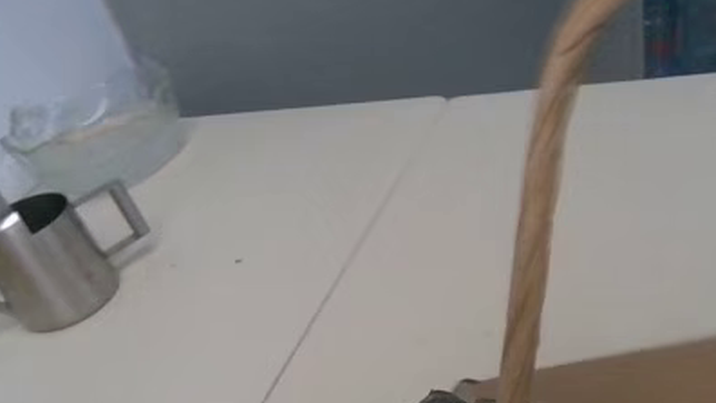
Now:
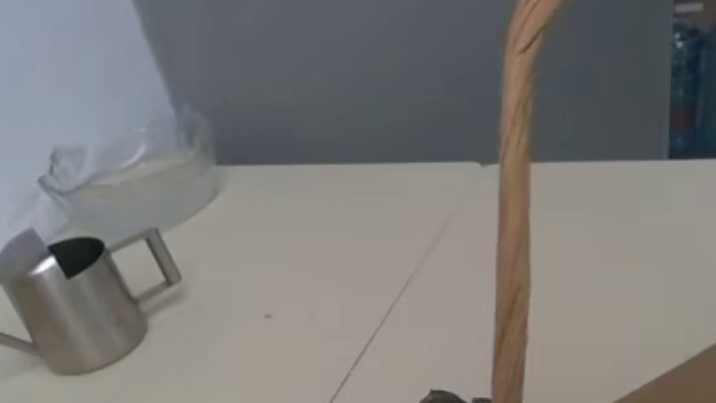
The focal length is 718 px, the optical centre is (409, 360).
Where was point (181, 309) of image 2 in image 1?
[152, 261]
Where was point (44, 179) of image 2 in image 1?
[6, 140]
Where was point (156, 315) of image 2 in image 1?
[127, 268]
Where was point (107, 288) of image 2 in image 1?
[74, 243]
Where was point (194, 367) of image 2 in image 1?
[165, 317]
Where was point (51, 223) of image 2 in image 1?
[16, 182]
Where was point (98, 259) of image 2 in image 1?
[61, 214]
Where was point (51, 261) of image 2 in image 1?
[14, 218]
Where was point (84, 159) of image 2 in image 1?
[45, 119]
